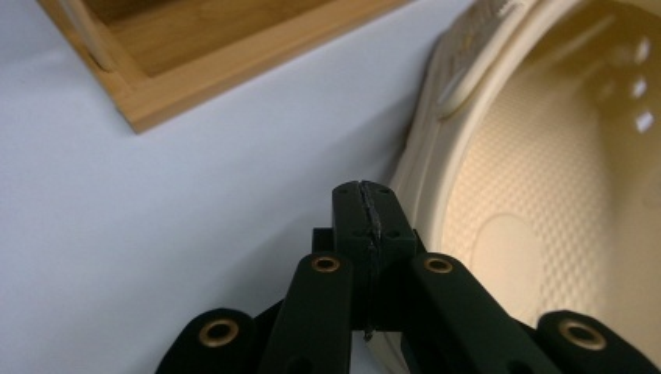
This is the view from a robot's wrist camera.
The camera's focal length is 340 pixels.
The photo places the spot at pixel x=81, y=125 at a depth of 6.3 inches.
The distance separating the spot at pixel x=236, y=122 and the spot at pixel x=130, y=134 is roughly 1.9 inches.
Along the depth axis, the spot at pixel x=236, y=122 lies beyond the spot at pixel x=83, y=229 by 1.4 inches.
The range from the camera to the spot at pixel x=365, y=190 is 4.3 inches.
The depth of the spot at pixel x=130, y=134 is 6.3 inches.
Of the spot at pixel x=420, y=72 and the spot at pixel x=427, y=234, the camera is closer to the spot at pixel x=427, y=234.
